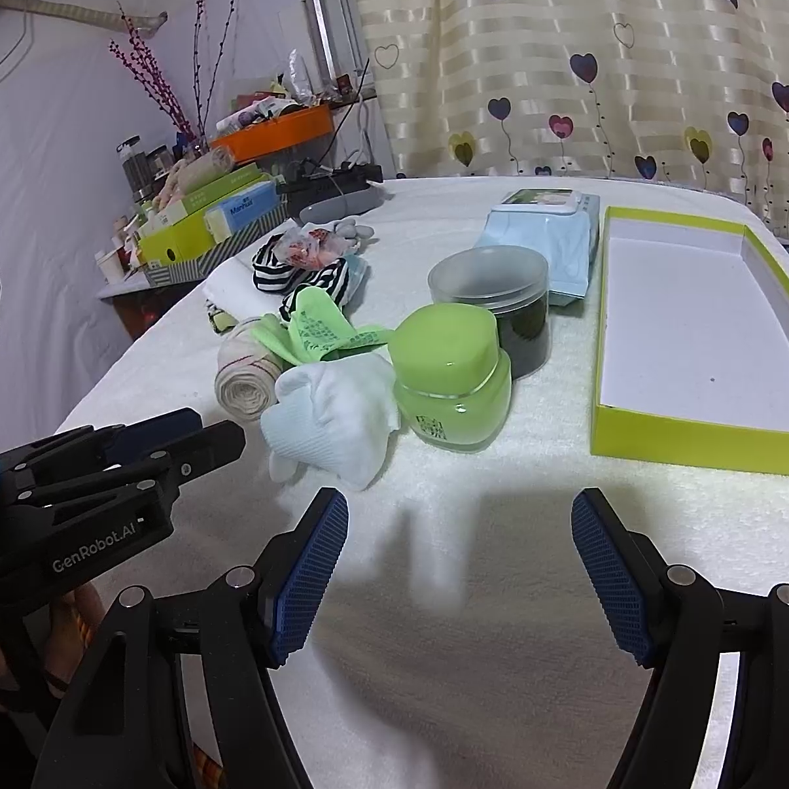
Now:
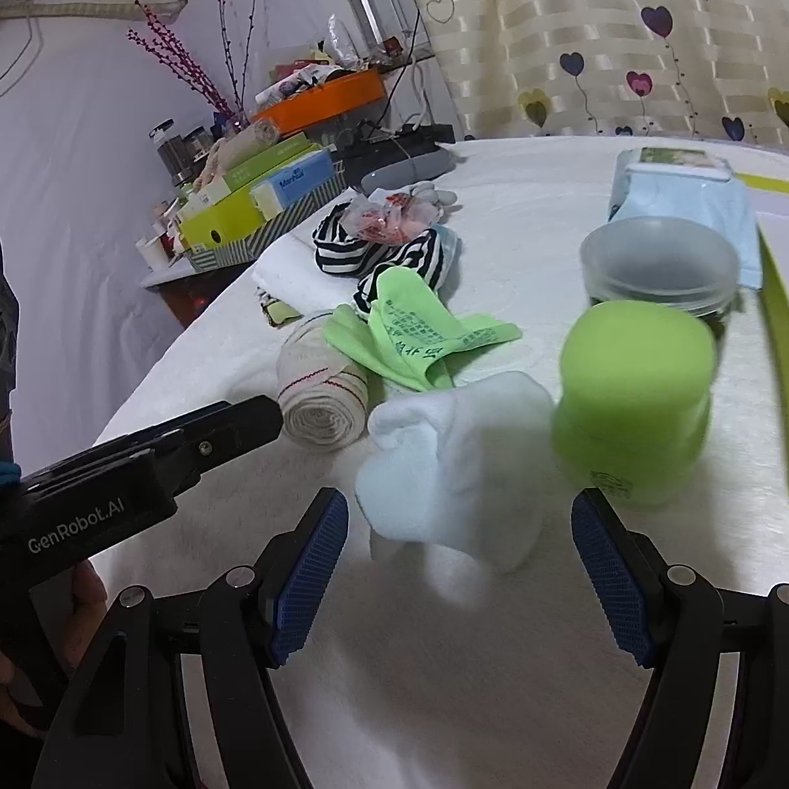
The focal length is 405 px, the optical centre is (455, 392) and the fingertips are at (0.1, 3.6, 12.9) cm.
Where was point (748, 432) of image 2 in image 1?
[561, 402]
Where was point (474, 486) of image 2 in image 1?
[334, 418]
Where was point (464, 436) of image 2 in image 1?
[328, 385]
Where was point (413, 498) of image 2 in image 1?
[295, 427]
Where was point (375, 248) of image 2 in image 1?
[299, 272]
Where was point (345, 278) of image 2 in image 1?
[274, 295]
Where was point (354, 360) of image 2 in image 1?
[274, 352]
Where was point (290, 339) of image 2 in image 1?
[228, 337]
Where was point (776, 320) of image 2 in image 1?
[601, 321]
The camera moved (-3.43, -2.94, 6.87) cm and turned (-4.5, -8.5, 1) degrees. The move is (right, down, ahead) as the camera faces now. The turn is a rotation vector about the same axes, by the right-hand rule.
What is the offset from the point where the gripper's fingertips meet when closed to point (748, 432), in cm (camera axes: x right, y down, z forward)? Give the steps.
Same point in image 1: (561, 402)
Lens distortion: too large to triangulate
Estimated depth: about 13.8 cm
Right of the camera: about 12.5 cm
Down from the camera: about 1.7 cm
Offset = (right, down, depth) - fingertips = (12.5, 1.7, 13.8) - (0.1, 3.6, 12.9) = (12.4, -1.9, 0.9) cm
Would the fingertips close on that exact spot? no
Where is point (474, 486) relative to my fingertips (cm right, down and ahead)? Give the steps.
Same point in image 1: (334, 418)
Lens distortion: small
With the camera's turn undone = (334, 418) rotated by (4.5, 8.5, -1) degrees = (397, 387)
Disparity in y = 387 - 486 = -99 px
Pixels from centre = 387 - 392 = -5 px
Depth = (focal length * move down - pixels from centre * move ahead) / disparity = (405 * (-2.94) - (-5) * 6.87) / (-99) = (-1190.7 - (-34.35)) / (-99) = -1156.35 / (-99) = 11.7 cm
Right of the camera = (x - centre x) * depth / focal length = (474 - 455) * 11.7 / 405 = 0.5 cm
Down from the camera = (y - centre y) * depth / focal length = (486 - 392) * 11.7 / 405 = 2.7 cm
Offset = (right, down, depth) - fingertips = (0.5, 2.7, 11.7) - (0.1, 3.6, 12.9) = (0.4, -0.9, -1.2) cm
Would the fingertips close on that exact spot? maybe
